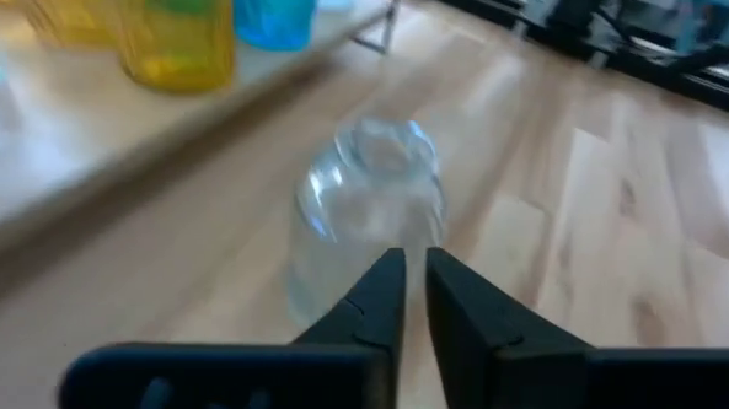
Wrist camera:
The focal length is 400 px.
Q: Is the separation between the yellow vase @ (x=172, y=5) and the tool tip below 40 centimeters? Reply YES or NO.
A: YES.
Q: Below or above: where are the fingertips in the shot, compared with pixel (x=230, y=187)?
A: Below.
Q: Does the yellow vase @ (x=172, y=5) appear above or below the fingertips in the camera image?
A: Above.
